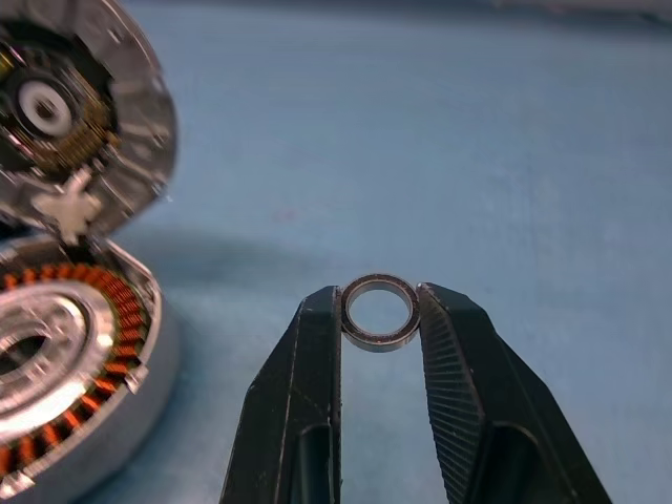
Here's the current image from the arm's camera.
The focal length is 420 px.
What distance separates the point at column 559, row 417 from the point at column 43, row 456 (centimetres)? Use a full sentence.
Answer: Measured point to point, the point at column 559, row 417 and the point at column 43, row 456 are 12.9 cm apart.
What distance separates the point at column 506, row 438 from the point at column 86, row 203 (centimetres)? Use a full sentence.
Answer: Measured point to point, the point at column 506, row 438 and the point at column 86, row 203 are 15.9 cm apart.
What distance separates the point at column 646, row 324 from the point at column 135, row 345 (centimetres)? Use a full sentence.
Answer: Measured point to point, the point at column 646, row 324 and the point at column 135, row 345 are 18.8 cm apart.
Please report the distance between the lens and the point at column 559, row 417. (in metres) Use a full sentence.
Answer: The distance from the camera to the point at column 559, row 417 is 0.062 m.
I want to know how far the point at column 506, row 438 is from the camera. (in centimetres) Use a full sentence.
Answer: The range from the camera to the point at column 506, row 438 is 6.0 cm.
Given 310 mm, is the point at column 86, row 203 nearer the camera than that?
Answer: yes
